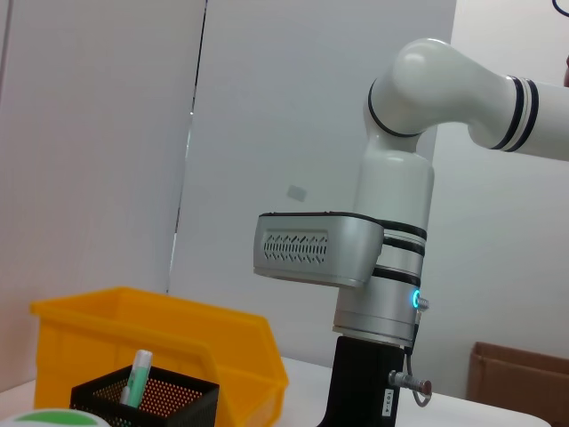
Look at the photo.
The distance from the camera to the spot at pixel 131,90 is 743 mm.
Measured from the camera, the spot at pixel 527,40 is 2485 mm away.
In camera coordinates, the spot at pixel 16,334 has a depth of 598 mm.
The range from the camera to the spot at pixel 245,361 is 565 mm.
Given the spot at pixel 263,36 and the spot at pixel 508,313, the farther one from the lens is the spot at pixel 508,313.
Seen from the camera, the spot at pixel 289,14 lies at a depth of 868 mm.
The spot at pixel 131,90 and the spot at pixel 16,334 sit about 345 mm from each other.
